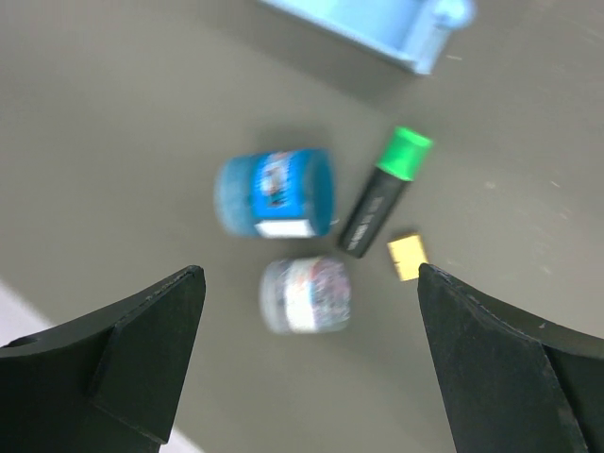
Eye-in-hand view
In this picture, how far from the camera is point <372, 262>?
30.4 centimeters.
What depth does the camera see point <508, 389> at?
8.0 centimeters.
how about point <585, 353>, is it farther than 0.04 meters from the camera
Yes.
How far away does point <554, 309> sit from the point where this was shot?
26.5 centimeters.
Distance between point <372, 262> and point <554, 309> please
13.6 centimeters.
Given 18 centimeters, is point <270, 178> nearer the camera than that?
No.
